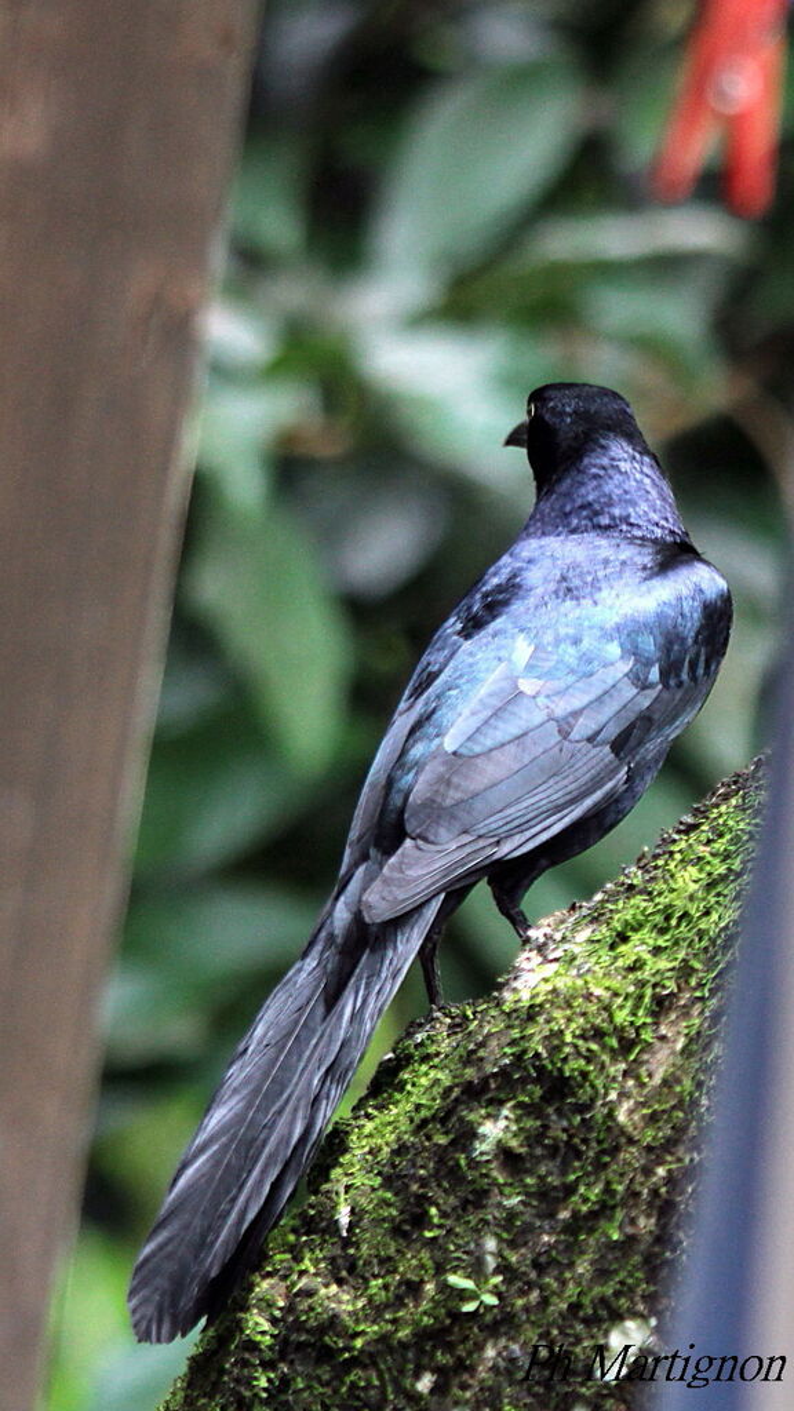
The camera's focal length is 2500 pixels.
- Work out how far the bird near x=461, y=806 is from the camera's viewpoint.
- Looks like 90.2 centimeters.
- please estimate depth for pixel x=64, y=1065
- It's about 110.5 centimeters away.
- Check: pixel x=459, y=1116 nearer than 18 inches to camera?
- No.
